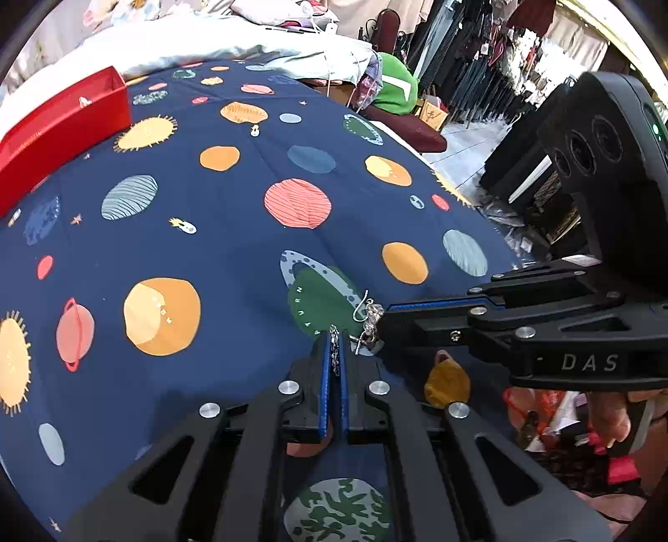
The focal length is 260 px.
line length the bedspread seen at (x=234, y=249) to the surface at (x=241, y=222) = 2.1 centimetres
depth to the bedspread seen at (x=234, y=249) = 14.2 centimetres
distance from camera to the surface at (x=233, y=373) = 10.8 centimetres
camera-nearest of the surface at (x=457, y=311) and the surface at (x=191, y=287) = The surface at (x=457, y=311)
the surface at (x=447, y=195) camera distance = 24.0 centimetres
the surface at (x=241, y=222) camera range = 15.3 centimetres
